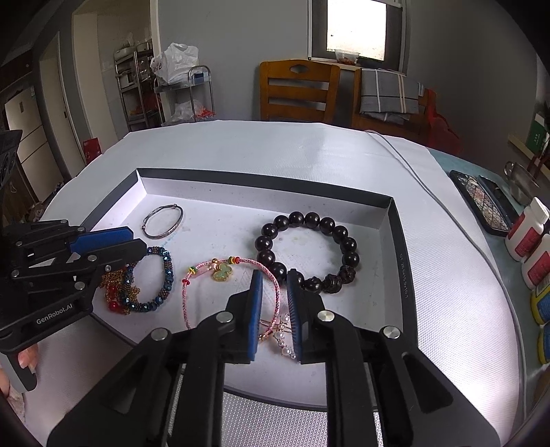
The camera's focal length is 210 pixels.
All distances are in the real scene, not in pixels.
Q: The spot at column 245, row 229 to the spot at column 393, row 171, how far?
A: 24.5 centimeters.
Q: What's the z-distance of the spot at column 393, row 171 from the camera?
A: 28.1 centimeters.
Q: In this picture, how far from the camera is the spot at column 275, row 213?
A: 21.1 centimeters.
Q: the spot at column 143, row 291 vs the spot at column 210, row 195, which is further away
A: The spot at column 210, row 195.
